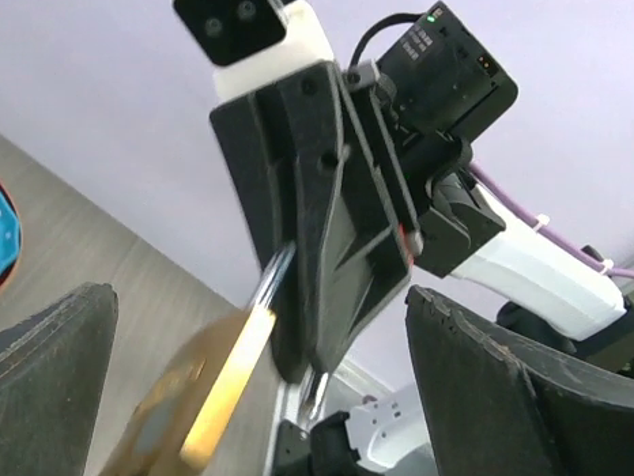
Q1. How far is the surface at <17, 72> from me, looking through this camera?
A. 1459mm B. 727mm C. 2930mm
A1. B

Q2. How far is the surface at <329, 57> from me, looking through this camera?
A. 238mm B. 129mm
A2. A

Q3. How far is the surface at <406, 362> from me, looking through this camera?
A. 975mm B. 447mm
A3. A

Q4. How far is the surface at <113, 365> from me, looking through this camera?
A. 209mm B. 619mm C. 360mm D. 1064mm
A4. B

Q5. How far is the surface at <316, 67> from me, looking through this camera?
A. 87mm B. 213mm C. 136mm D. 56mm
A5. B

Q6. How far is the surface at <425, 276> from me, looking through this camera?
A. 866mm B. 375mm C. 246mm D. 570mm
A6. A

